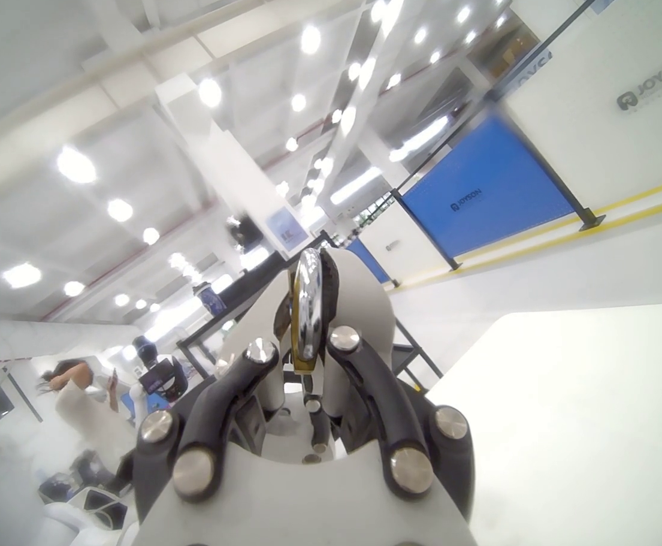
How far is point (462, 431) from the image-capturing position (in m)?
0.072

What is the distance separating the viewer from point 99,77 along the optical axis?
8.724 ft

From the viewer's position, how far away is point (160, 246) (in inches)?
208.29

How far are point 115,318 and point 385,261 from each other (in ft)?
19.353

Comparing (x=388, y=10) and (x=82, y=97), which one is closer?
(x=82, y=97)

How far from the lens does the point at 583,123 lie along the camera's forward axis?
1.694 metres

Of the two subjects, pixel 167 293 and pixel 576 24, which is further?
pixel 167 293

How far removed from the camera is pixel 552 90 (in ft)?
5.551

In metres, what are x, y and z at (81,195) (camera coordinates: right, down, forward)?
(-3.274, -1.021, 3.467)

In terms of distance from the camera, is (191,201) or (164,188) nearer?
(164,188)

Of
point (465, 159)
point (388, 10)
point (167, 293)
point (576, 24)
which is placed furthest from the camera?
point (167, 293)

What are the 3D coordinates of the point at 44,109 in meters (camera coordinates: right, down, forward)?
(-2.829, -1.622, 2.497)

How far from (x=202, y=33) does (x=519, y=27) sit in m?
5.812

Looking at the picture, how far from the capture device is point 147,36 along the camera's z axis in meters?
2.761

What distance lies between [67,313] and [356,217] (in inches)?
240.22

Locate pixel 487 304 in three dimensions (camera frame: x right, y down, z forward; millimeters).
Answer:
(1201, 241, 2255)

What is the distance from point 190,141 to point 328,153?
3811 mm

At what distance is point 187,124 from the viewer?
2860 mm

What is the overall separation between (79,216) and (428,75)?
6.681 m

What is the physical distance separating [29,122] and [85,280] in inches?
124.43

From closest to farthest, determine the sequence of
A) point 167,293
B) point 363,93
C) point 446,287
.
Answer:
point 446,287 → point 363,93 → point 167,293

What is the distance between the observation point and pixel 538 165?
205.3 centimetres

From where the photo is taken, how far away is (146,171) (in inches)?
153.43
